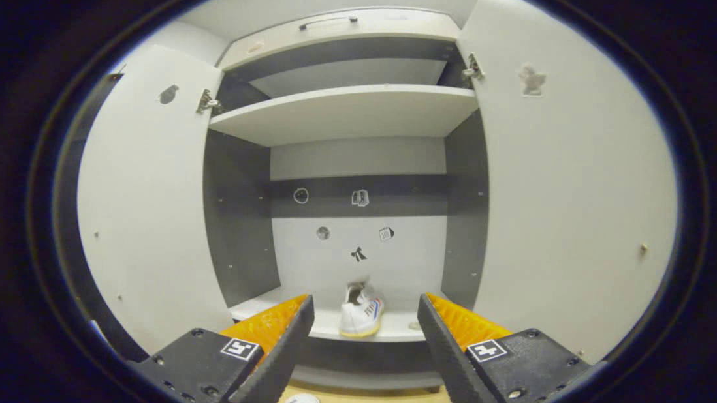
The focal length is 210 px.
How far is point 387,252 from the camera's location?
1.708 feet

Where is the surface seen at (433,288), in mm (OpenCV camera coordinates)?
(208, 269, 502)

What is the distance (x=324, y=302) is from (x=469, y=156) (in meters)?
0.492

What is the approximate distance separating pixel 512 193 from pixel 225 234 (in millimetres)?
501

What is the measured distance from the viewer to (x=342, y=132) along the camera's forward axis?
0.484 m

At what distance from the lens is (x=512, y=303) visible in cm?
16.6

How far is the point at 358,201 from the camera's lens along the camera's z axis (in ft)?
1.747

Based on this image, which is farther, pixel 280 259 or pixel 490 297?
pixel 280 259

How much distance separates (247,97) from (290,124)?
0.189 metres

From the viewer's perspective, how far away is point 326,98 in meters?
0.299

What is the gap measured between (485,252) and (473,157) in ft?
0.628

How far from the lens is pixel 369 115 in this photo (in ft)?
1.252

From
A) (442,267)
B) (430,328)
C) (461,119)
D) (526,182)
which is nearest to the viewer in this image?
(430,328)

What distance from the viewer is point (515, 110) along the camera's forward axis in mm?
170

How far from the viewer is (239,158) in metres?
0.432

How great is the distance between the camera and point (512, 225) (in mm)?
201

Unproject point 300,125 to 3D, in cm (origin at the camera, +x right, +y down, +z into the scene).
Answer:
(-12.8, -19.0, 41.9)

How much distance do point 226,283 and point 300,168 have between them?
1.248 ft

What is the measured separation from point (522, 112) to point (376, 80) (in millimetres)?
429

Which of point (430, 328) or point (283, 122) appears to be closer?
point (430, 328)

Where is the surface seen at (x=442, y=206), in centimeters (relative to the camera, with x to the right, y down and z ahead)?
(21.3, 1.2, 50.2)

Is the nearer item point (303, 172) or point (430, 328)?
point (430, 328)

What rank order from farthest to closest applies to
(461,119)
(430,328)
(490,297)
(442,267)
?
(442,267) → (461,119) → (490,297) → (430,328)
